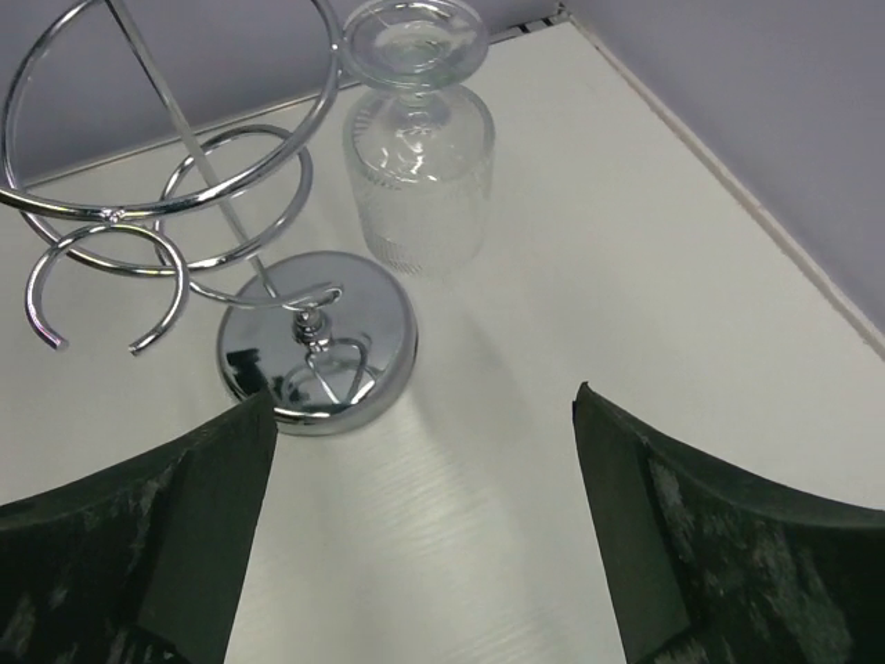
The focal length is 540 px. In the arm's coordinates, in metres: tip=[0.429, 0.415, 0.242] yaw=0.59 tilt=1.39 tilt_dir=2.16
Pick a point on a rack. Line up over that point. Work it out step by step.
Rack: at (168, 208)
Going straight down, the gripper lands at: (437, 541)
Error right in the image ≈ -0.081 m
Error up in the image ≈ 0.062 m
Image right, in the arm's axes = (cos(yaw), sin(yaw)) = (cos(0.59), sin(0.59)) = (0.831, 0.556)
Image up, in the arm's axes = (-sin(yaw), cos(yaw)) = (-0.556, 0.831)
Move = error right · image right + error up · image up = -0.081 · (0.831, 0.556) + 0.062 · (-0.556, 0.831) = (-0.102, 0.006) m
Goal = tip + move = (0.429, 0.415) + (-0.102, 0.006) = (0.327, 0.421) m
Length of the move = √((-0.102)² + 0.006²) = 0.102 m
Lined up to begin with (within 0.02 m)? 0.102 ≥ 0.02, so no
